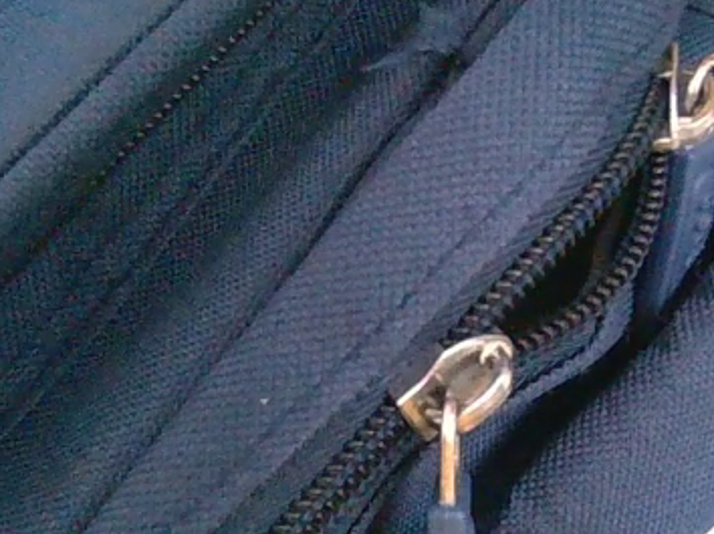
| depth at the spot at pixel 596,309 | 91 mm. |
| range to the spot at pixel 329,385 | 81 mm. |
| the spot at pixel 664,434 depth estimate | 94 mm. |
